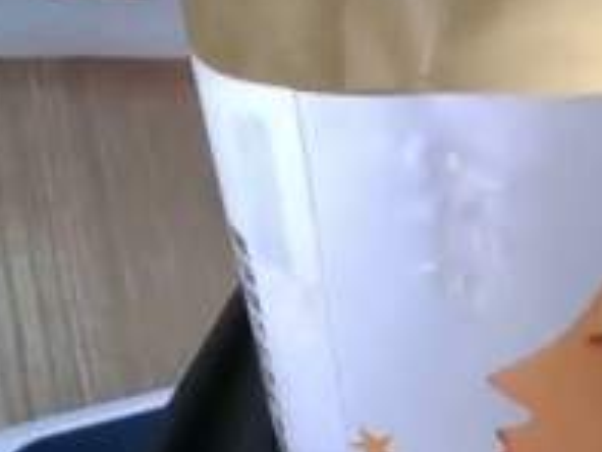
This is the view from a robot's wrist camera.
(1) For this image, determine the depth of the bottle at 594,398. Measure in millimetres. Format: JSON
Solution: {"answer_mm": 74}
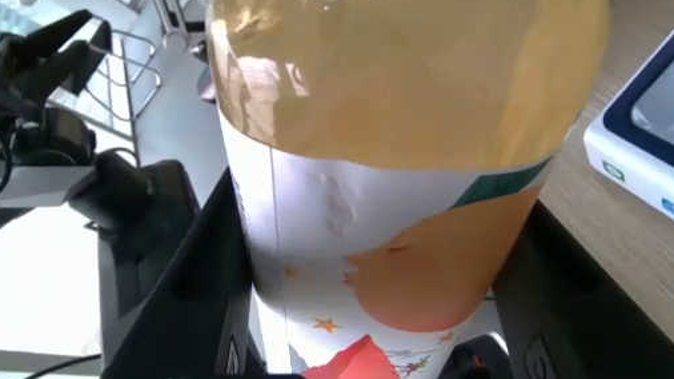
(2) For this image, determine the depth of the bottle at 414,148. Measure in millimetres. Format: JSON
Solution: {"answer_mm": 62}
